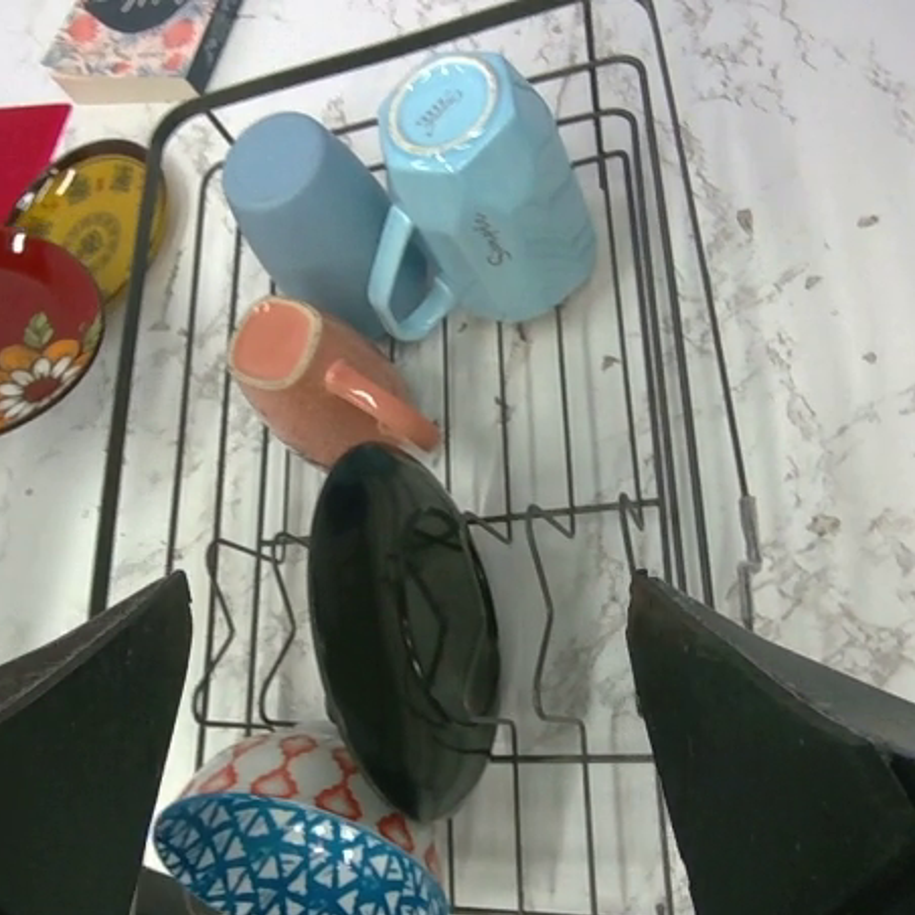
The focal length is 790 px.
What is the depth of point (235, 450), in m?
0.47
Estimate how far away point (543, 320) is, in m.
0.42
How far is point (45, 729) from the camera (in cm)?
9.0
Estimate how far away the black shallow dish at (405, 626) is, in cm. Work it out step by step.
Physical size ≈ 14.0 cm
Edge pixels: (367, 443), (441, 817)
Size in pixels = √((441 − 367)² + (817 − 443)²) = 381 px
Distance = focal length × physical size / size in pixels = 790 × 14.0 / 381 = 29.0 cm
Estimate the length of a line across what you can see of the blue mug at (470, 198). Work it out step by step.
Physical size ≈ 11.8 cm
Edge pixels: (445, 55), (491, 316)
Size in pixels = √((491 − 445)² + (316 − 55)²) = 265 px
